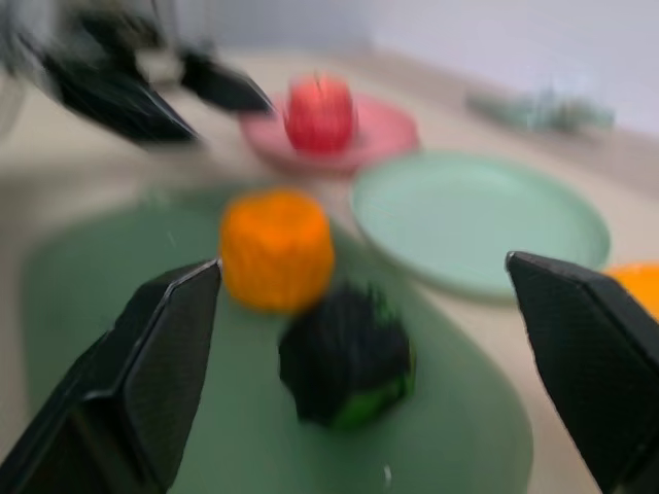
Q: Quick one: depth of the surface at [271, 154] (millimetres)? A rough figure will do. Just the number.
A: 408
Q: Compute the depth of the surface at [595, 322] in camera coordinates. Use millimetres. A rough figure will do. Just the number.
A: 67
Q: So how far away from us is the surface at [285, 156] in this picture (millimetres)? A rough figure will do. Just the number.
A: 397
